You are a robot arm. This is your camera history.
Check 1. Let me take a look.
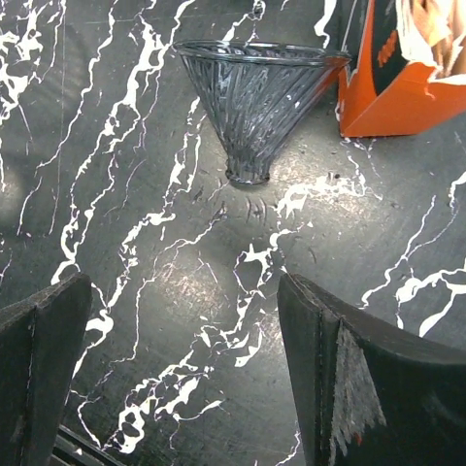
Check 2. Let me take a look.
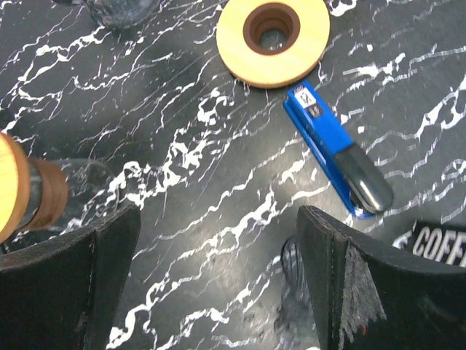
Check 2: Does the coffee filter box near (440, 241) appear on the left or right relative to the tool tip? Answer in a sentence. The coffee filter box near (440, 241) is positioned to the gripper's right.
